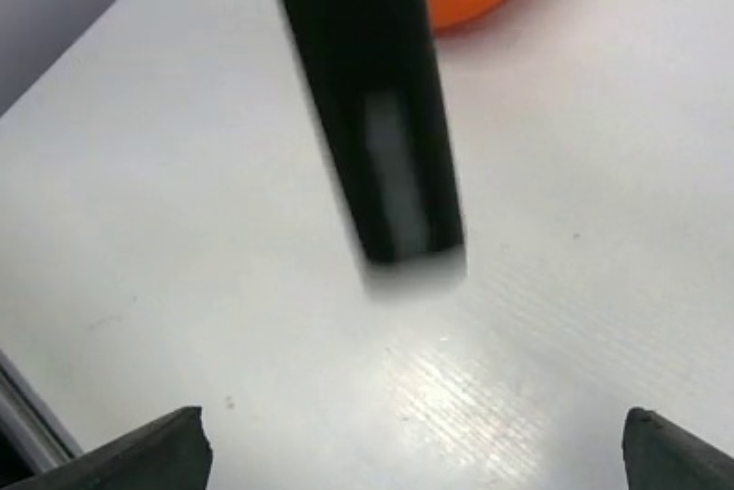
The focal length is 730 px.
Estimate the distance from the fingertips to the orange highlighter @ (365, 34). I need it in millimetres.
77 millimetres
